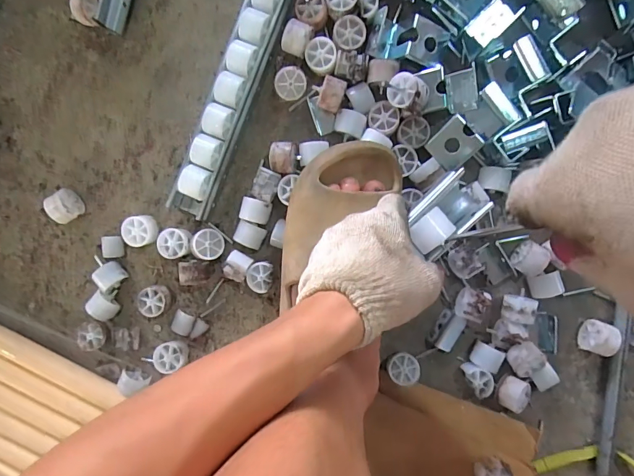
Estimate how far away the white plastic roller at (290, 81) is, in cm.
45.5
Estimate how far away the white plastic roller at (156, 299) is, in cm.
47.7
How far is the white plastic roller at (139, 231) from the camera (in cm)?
47.4
